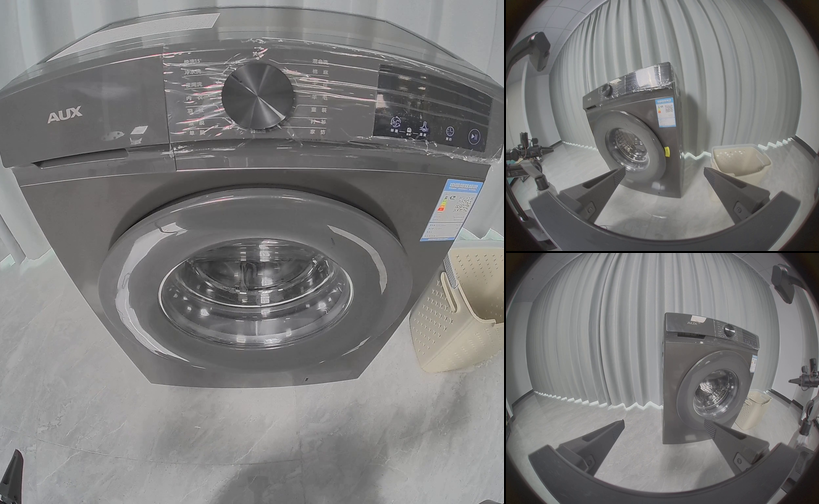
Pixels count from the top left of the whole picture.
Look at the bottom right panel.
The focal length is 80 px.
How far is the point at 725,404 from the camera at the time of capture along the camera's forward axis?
0.464 m

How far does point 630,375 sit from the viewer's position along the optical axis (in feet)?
3.068

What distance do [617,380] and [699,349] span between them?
0.908 m

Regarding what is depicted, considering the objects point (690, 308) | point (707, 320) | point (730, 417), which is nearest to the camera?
point (707, 320)

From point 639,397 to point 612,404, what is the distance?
0.389 metres

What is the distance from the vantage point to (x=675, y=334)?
12.29 inches

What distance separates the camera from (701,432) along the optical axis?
52.0 cm

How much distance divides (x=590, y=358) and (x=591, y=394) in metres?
0.506

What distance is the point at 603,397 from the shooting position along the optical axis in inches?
38.18

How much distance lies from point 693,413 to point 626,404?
32.20 inches

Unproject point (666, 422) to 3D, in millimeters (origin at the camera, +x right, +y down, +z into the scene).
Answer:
(24, 267, 469)

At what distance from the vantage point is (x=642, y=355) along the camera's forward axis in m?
0.852

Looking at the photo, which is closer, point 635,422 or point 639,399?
point 635,422

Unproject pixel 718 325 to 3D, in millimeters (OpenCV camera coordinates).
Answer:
(252, -238, 295)

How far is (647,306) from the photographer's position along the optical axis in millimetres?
691

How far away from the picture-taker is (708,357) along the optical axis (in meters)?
0.347

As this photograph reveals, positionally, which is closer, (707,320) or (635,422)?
(707,320)

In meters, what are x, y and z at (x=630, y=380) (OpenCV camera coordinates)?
(-0.358, 0.026, 0.950)

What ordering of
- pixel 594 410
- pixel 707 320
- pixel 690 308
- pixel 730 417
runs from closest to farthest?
pixel 707 320, pixel 730 417, pixel 690 308, pixel 594 410

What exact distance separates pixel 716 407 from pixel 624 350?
0.956 m

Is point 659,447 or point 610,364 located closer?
point 659,447

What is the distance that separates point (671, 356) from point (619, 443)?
2.516 feet

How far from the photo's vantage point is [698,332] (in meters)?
0.300
